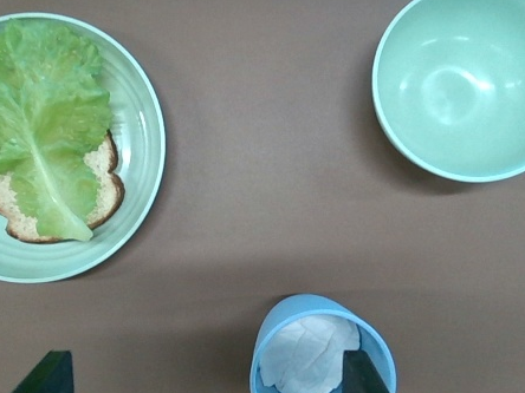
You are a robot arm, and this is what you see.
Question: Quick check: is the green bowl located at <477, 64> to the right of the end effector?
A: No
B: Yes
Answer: B

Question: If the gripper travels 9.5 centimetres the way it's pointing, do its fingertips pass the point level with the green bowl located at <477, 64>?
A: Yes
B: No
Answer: B

